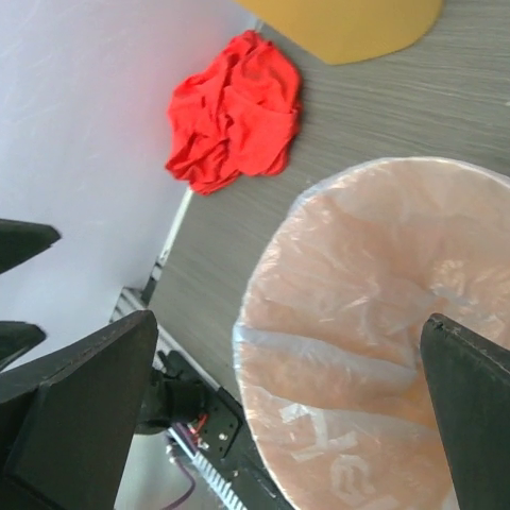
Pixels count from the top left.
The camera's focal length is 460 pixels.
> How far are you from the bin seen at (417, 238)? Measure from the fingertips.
9.0 in
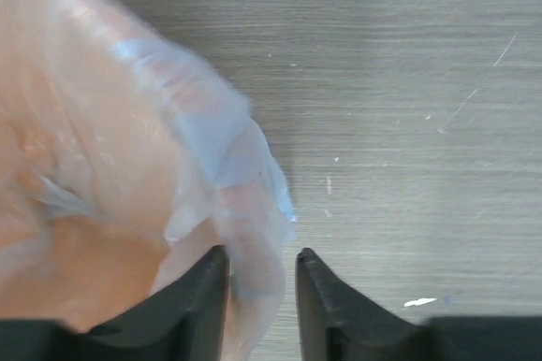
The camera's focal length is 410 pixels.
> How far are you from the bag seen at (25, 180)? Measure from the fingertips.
10.6 in
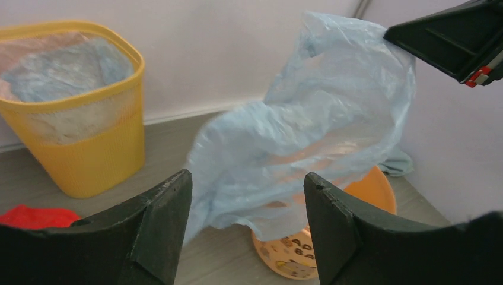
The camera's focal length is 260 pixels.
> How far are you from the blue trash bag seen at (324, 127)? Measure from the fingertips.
6.0 in
